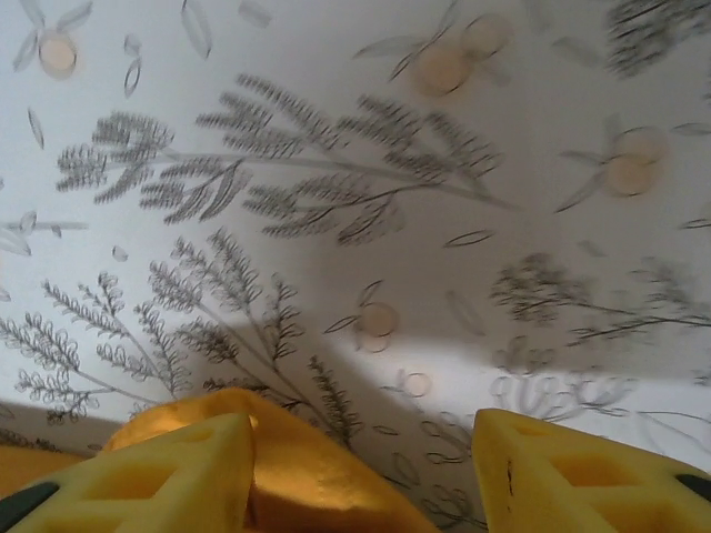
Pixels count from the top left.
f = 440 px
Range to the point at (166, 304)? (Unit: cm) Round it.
11 cm
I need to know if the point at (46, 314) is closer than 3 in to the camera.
no
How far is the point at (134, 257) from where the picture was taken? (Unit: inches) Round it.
4 in
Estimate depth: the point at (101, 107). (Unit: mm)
103 mm
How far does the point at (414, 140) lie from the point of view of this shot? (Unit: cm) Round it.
10 cm
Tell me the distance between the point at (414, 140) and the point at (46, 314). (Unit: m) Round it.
0.11 m
